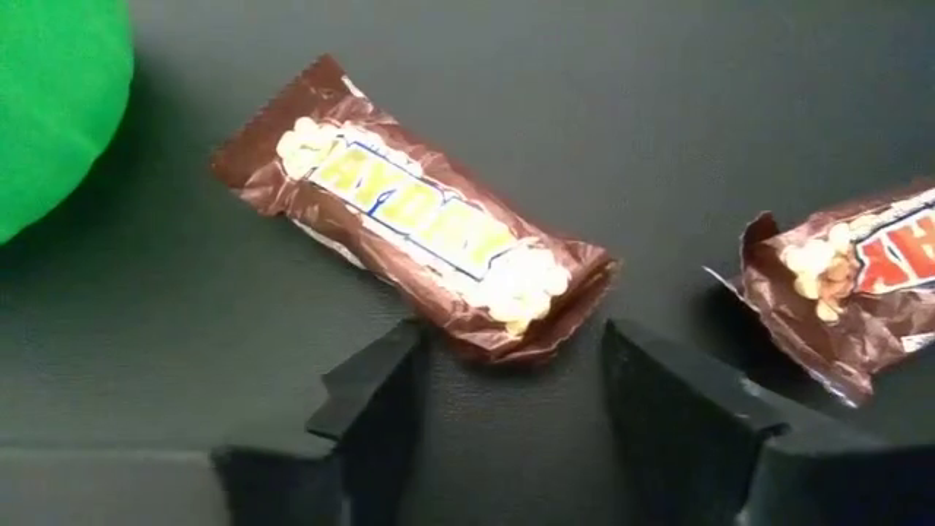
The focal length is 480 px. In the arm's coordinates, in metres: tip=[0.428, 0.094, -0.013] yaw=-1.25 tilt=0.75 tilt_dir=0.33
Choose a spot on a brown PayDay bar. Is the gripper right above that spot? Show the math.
Brown PayDay bar: at (417, 225)
Spot straight below the gripper: (515, 349)
Offset right in the image ≈ -0.020 m
Offset up in the image ≈ 0.016 m
Image right, in the arm's axes = (cos(yaw), sin(yaw)) = (cos(-1.25), sin(-1.25)) = (0.315, -0.949)
Image up, in the arm's axes = (-sin(yaw), cos(yaw)) = (0.949, 0.315)
Move = offset right × image right + offset up × image up = -0.020 × (0.315, -0.949) + 0.016 × (0.949, 0.315) = (0.009, 0.024) m
Goal = tip + move = (0.428, 0.094) + (0.009, 0.024) = (0.437, 0.118) m
Distance to move = √(0.009² + 0.024²) = 0.026 m
Lined up (within 0.02 m)? 0.026 ≥ 0.02, so no
